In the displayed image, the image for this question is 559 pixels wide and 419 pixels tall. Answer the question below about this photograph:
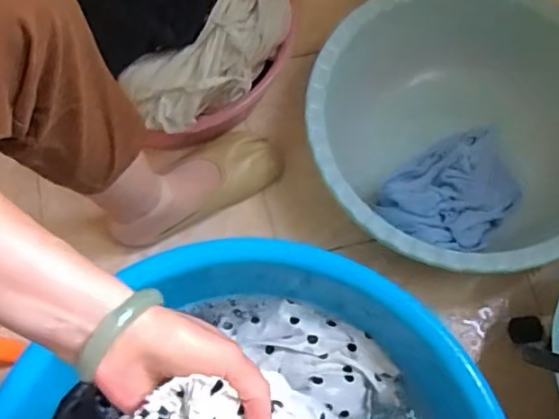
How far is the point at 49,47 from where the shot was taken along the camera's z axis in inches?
15.55

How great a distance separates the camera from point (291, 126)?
827 mm

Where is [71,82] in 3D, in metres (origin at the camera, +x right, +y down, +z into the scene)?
(-0.152, -0.093, 0.435)

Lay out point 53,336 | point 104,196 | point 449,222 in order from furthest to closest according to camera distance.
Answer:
point 449,222 → point 104,196 → point 53,336

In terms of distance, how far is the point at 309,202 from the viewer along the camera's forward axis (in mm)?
784

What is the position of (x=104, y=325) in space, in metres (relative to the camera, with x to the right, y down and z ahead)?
(-0.099, 0.066, 0.339)

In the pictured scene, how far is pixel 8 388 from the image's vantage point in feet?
1.901

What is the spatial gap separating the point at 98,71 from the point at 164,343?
24.9 cm

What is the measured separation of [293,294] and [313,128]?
0.629ft

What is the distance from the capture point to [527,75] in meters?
0.760

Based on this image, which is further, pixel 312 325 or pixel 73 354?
pixel 312 325

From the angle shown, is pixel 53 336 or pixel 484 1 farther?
pixel 484 1

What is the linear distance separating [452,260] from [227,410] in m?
0.355

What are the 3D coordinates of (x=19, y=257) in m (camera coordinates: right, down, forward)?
(-0.145, 0.027, 0.332)

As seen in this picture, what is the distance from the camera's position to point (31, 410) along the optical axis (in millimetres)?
594

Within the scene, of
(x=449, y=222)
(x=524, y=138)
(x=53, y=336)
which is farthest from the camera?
(x=524, y=138)

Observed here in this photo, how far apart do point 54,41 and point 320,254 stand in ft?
1.035

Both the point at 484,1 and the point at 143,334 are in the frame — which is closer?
the point at 143,334

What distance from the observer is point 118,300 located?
1.129 feet

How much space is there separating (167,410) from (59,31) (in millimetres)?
254

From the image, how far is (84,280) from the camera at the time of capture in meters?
0.342

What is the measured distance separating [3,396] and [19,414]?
26mm

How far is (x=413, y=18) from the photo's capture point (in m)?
0.772
